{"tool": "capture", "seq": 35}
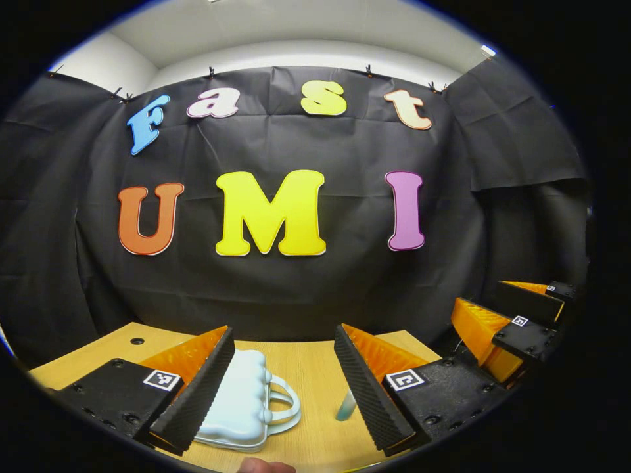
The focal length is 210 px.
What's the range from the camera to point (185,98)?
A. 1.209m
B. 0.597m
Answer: B
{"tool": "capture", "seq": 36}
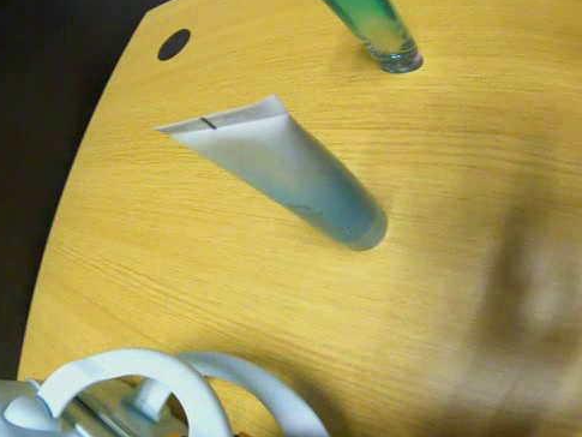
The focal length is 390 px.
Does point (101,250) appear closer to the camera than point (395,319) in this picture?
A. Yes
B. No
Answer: B
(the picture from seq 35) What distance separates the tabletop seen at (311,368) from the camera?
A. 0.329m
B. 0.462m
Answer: B
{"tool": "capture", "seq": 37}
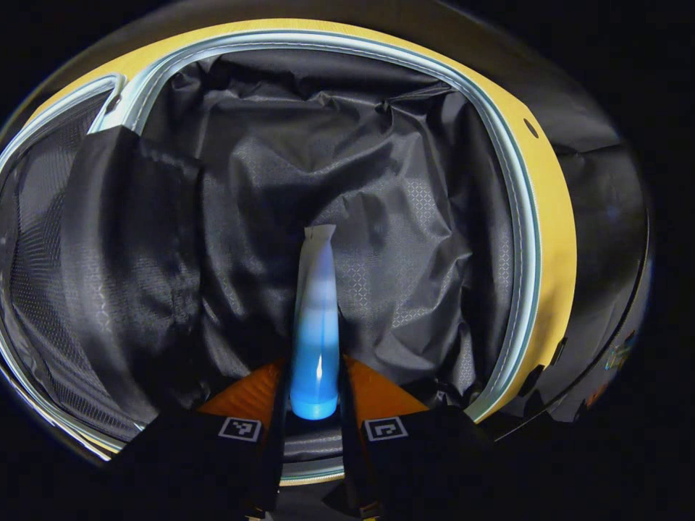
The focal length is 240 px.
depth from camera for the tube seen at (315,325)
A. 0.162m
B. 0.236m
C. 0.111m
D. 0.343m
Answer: C
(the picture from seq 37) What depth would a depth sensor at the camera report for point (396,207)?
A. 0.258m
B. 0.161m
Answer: B
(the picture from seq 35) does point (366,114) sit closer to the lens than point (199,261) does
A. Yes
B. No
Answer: B
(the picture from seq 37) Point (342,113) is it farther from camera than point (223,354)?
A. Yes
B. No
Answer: A
